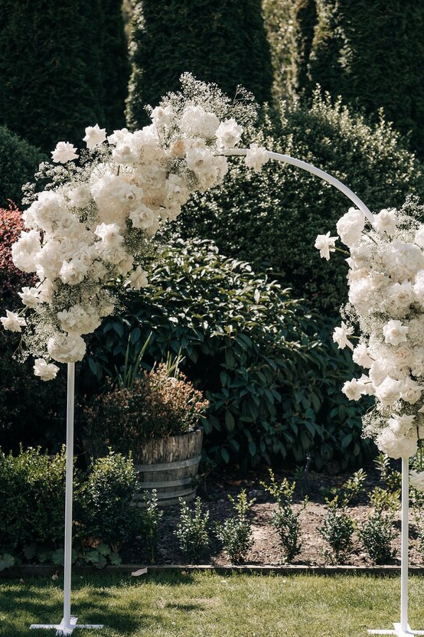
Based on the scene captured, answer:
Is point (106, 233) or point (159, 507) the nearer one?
point (106, 233)

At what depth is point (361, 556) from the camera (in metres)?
5.28

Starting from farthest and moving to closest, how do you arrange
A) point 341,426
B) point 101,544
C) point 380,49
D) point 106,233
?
point 380,49 > point 341,426 > point 101,544 > point 106,233

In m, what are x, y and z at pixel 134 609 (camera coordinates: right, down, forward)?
(-0.38, 1.42, 4.53)

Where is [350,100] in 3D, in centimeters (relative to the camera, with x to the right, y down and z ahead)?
(145, -228, 955)

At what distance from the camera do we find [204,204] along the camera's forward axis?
804cm

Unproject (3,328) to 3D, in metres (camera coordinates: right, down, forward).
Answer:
(-1.28, 0.06, 5.70)

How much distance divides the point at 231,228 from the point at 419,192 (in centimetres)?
168

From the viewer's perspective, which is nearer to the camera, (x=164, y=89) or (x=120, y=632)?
(x=120, y=632)

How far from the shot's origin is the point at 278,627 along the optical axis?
14.3ft

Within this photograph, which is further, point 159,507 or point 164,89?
point 164,89

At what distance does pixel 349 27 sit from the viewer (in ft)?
31.1

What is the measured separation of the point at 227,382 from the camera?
6.63m

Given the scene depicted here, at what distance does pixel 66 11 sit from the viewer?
389 inches

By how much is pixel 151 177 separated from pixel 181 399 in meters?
2.08

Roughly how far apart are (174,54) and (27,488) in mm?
6136

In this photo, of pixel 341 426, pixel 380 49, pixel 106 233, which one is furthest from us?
pixel 380 49

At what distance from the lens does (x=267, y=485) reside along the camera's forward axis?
6.52 meters

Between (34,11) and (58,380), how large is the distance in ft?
18.2

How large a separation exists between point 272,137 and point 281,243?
112 centimetres

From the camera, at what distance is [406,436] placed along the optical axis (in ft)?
13.4

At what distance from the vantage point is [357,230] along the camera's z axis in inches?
159

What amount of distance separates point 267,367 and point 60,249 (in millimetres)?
2937
